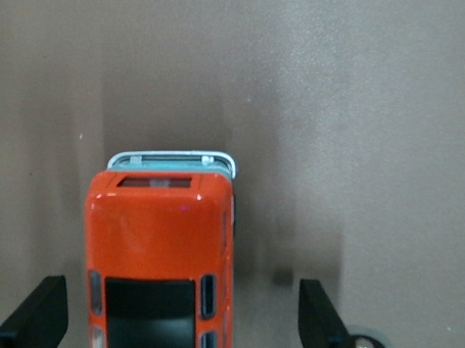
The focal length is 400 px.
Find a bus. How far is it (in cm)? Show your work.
Location: (159, 205)
Edge pixels: (87, 269), (232, 269)
Apparent size = 232 − 87 = 145 px
Physical size ≈ 4.4 cm
Distance = focal length × physical size ÷ apparent size = 400 × 4.4 ÷ 145 = 12.1 cm
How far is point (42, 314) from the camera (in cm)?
12.8
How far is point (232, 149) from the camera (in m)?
0.16
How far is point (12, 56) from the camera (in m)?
0.16
